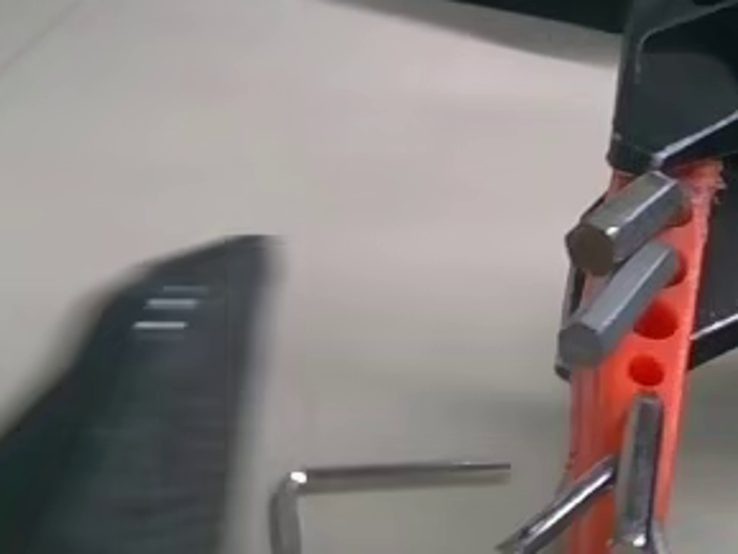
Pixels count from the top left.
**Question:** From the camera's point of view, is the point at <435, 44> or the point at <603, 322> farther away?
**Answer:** I think the point at <435, 44>.

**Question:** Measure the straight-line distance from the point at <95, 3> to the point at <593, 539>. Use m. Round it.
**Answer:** That's roughly 0.53 metres.

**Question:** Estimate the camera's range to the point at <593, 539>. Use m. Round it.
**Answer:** 0.09 metres or so.

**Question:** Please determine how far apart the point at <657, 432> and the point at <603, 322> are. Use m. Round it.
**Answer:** Roughly 0.01 metres.

